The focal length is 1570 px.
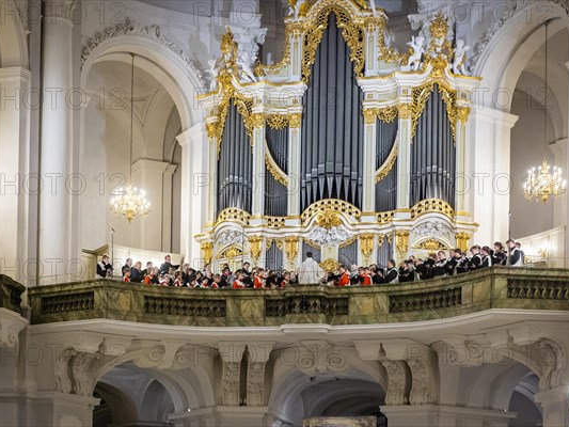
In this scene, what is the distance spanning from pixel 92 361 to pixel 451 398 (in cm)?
688

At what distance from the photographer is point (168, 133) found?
3693 centimetres

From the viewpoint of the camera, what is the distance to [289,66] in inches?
1299

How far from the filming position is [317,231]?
31.9 meters

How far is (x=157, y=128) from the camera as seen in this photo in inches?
1450

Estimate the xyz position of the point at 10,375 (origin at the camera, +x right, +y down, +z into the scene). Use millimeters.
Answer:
(-5056, 2981, 28950)

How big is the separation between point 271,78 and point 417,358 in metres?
7.06

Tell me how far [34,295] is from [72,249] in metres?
1.75

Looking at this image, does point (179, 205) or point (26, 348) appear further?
point (179, 205)

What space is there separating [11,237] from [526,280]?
9.92m

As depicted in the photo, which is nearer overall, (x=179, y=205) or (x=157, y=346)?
(x=157, y=346)

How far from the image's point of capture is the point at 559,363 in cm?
2721

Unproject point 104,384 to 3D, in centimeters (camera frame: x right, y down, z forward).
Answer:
(-398, 378, 3463)

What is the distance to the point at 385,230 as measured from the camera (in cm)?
3150

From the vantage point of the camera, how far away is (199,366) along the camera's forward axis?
31.1 m

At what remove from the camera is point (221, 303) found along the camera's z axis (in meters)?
29.8

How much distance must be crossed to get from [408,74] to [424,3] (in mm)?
1954

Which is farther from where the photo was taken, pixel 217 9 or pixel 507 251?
pixel 217 9

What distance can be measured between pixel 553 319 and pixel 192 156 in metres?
10.4

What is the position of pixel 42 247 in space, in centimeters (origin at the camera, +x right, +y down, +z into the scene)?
(-469, 65, 3037)

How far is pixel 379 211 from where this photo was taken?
31766 millimetres
